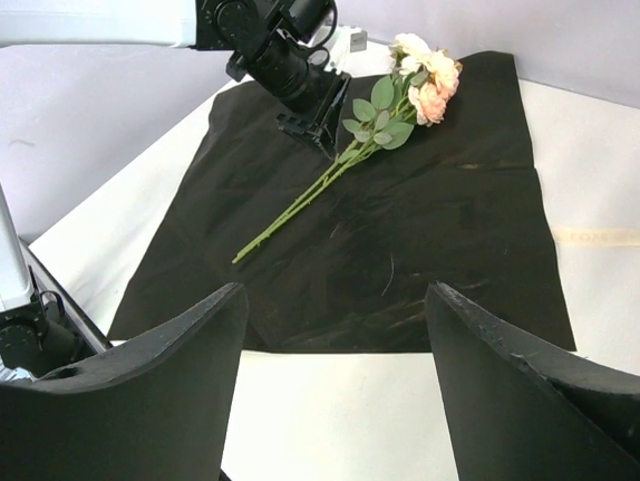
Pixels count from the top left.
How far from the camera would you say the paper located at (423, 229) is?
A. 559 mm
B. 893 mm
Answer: A
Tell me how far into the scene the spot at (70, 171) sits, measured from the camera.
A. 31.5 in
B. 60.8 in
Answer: A
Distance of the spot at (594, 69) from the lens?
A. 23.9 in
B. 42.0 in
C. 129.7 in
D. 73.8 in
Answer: A
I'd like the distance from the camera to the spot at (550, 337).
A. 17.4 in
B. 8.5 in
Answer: A
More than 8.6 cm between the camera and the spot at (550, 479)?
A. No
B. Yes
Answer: A
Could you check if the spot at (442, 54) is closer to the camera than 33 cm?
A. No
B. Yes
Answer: A
